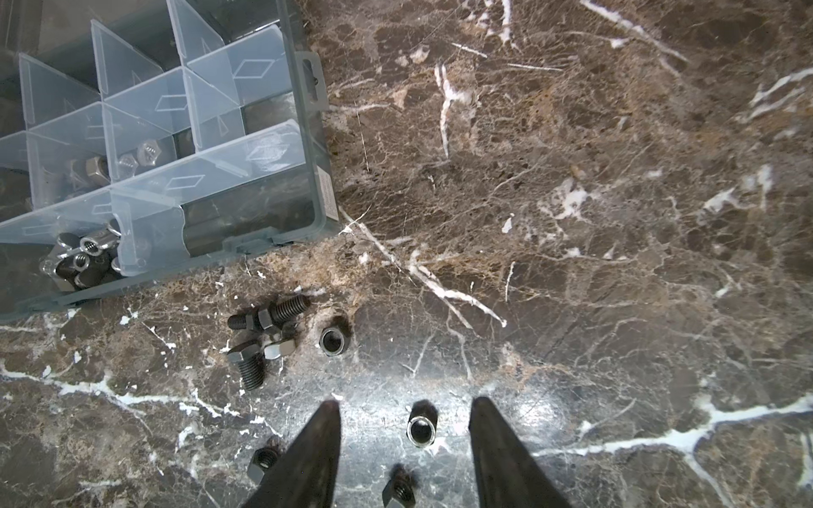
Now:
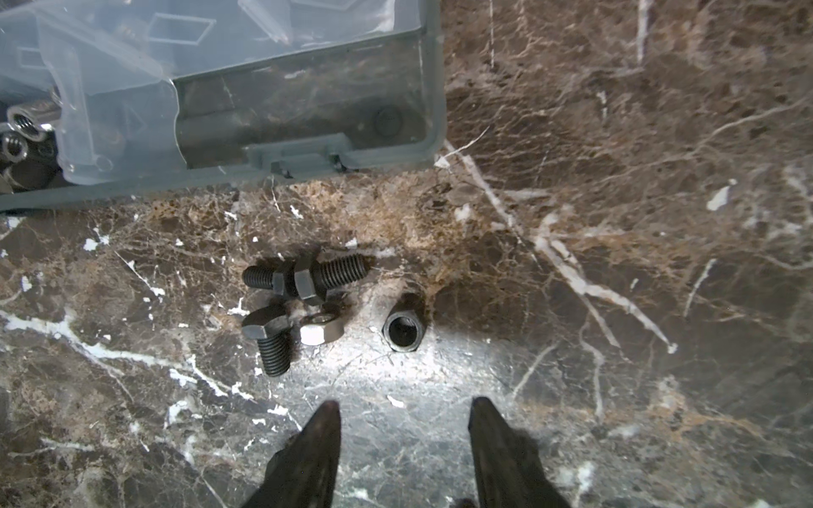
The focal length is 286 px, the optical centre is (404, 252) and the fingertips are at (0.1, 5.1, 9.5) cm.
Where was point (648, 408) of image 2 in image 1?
[499, 368]
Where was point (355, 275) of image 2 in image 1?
[298, 309]
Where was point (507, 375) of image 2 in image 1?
[407, 361]
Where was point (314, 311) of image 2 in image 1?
[277, 339]
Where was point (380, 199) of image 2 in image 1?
[312, 257]
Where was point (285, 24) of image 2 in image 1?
[247, 168]
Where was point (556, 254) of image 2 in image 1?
[422, 274]
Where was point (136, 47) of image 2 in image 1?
[159, 193]
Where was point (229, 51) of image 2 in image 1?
[215, 186]
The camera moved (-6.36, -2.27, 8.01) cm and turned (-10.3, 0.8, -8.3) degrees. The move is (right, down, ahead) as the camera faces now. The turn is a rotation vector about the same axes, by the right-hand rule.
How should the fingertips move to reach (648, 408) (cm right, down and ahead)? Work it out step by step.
In image 1: (499, 368)
Lens distortion: small
Without the rotation = (499, 368) rotated by (10.3, -0.8, 8.3) degrees = (476, 323)
Shift in x = 476 - 648 = -172 px
Pixels from centre = 476 - 404 = 72 px
Depth = (focal length * move right - pixels from centre * move ahead) / shift = (286 * (-6.36) - 72 * 8.01) / (-172) = (-1818.96 - 576.72) / (-172) = -2395.68 / (-172) = 13.9 cm
Right of the camera ≈ 11.9 cm
Down from the camera ≈ 7.1 cm
Offset = (right, down, depth) - fingertips = (11.9, 7.1, 13.9) - (0.1, 5.1, 9.5) = (11.8, 2.0, 4.4) cm
Between the fingers? no
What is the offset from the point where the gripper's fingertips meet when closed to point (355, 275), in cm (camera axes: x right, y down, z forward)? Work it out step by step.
In image 1: (298, 309)
Lens distortion: small
Without the rotation = (298, 309) rotated by (10.3, -0.8, 8.3) degrees = (292, 241)
Shift in x = 292 - 355 = -63 px
Pixels from centre = 292 - 404 = -112 px
Depth = (focal length * move right - pixels from centre * move ahead) / shift = (286 * (-6.36) - (-112) * 8.01) / (-63) = (-1818.96 - (-897.12)) / (-63) = -921.84 / (-63) = 14.6 cm
Right of the camera = (x - centre x) * depth / focal length = (355 - 404) * 14.6 / 286 = -2.5 cm
Down from the camera = (y - centre y) * depth / focal length = (275 - 252) * 14.6 / 286 = 1.2 cm
Offset = (right, down, depth) - fingertips = (-2.5, 1.2, 14.6) - (0.1, 5.1, 9.5) = (-2.6, -3.9, 5.1) cm
Between the fingers? no
